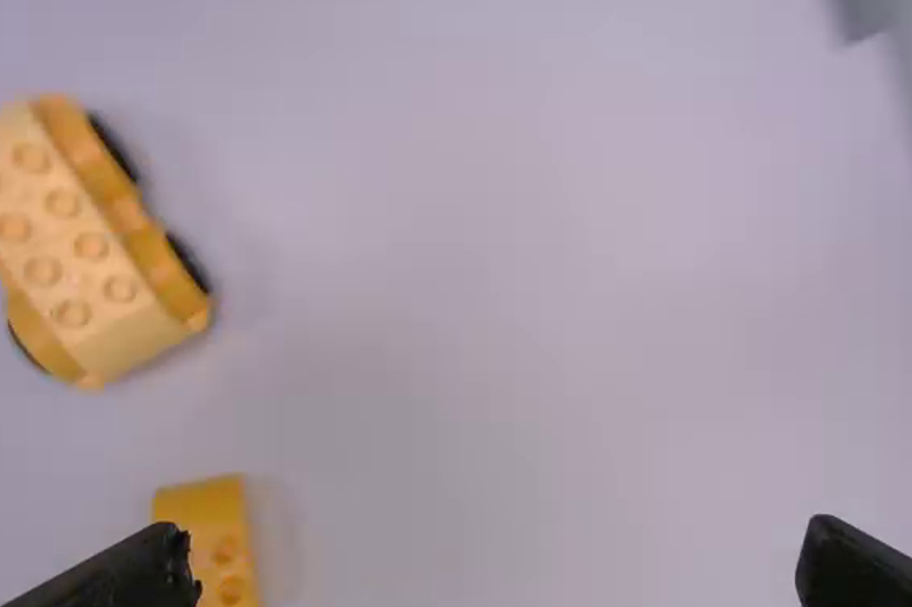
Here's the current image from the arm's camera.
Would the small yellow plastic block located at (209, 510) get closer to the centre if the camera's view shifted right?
No

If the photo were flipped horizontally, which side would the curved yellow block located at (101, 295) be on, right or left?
Right

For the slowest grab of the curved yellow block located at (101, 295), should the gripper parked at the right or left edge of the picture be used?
Right

